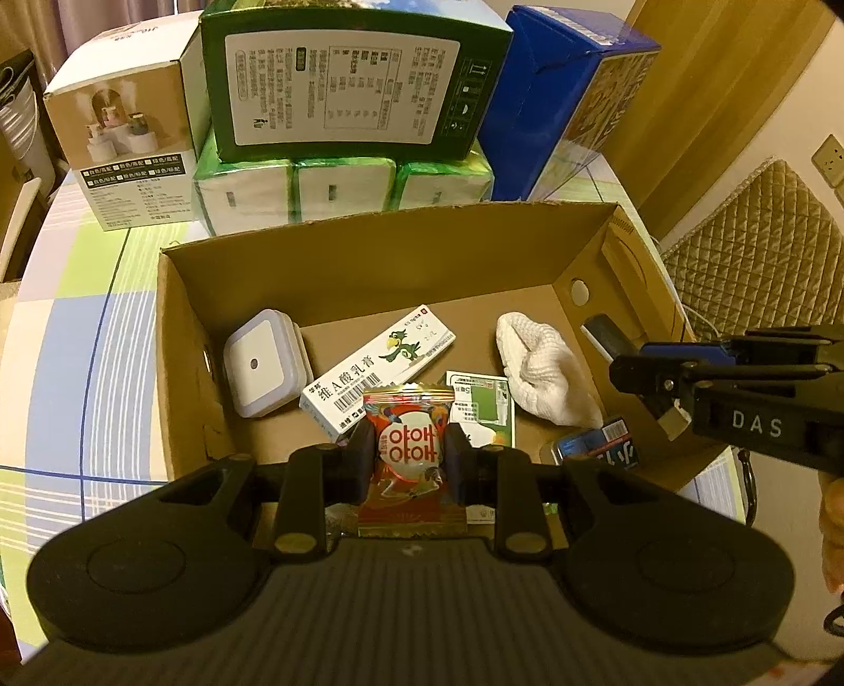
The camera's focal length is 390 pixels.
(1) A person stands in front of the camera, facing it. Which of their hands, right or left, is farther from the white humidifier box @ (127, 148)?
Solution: Left
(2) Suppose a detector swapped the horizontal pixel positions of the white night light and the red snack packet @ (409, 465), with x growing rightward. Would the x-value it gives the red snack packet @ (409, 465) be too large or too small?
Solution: Too small
